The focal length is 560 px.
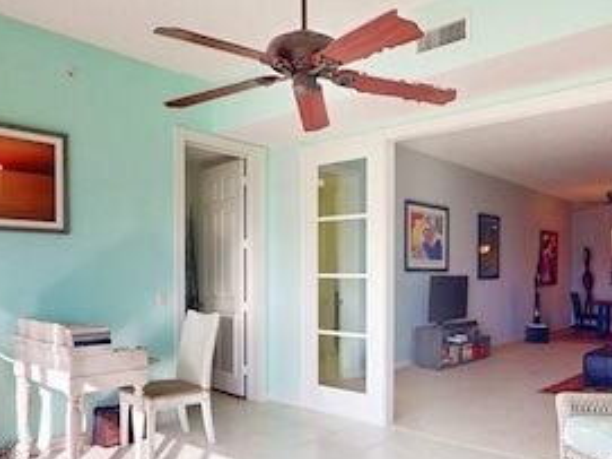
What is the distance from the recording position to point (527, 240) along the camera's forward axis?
9.37 m

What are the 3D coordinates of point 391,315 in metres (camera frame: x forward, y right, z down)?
(4.35, 0.69, 0.70)

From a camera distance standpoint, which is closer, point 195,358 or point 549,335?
point 195,358

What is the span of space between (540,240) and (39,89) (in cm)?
853

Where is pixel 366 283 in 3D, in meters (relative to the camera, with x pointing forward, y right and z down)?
(4.49, 0.51, 0.46)

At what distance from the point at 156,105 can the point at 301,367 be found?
98.4 inches

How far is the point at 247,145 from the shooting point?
204 inches

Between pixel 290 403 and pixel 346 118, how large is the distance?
2.55 metres

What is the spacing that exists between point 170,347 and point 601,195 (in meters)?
8.76

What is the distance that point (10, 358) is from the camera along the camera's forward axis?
352 cm

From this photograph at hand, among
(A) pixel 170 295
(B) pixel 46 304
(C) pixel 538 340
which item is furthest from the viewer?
(C) pixel 538 340

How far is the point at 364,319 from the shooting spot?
4.50 meters

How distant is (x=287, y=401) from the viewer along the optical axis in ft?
16.4

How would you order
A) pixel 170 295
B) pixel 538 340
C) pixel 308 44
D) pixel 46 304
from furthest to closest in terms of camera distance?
1. pixel 538 340
2. pixel 170 295
3. pixel 46 304
4. pixel 308 44

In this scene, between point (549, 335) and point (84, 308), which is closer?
point (84, 308)

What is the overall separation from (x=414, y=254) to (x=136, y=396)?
170 inches

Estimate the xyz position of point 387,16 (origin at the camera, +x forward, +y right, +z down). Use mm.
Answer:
(1766, 255, -641)

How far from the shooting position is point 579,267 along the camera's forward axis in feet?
36.3

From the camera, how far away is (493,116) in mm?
3811

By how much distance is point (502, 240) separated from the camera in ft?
28.3

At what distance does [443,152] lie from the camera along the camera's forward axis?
278 inches

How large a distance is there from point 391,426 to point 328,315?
1092mm
